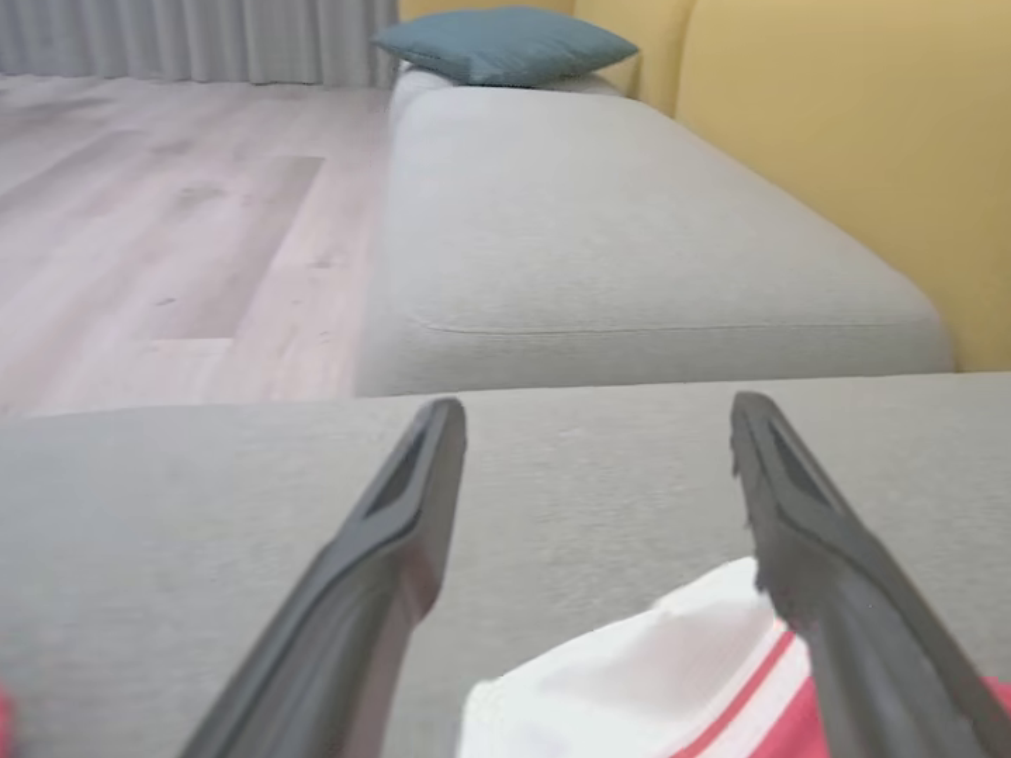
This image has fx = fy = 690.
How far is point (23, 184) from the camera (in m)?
1.751
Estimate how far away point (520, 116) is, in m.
1.176
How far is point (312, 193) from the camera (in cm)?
186.9
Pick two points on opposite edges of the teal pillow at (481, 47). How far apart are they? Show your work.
True span ≈ 63.2 cm
Edges: (380, 47), (636, 47)
Apparent span = 636 - 380 = 256 px
